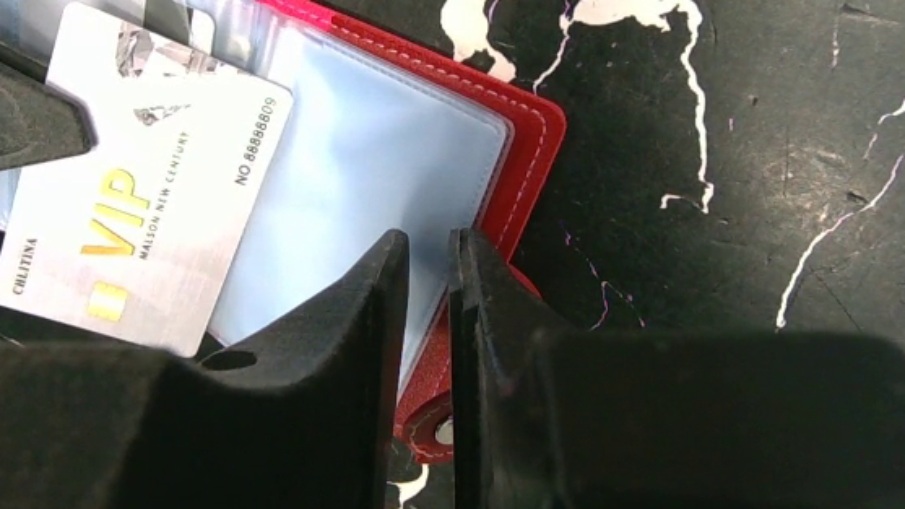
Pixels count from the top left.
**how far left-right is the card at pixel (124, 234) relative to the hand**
I'd say 7.9 centimeters to the left.

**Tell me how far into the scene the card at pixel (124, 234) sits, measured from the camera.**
The depth is 16.4 centimeters.

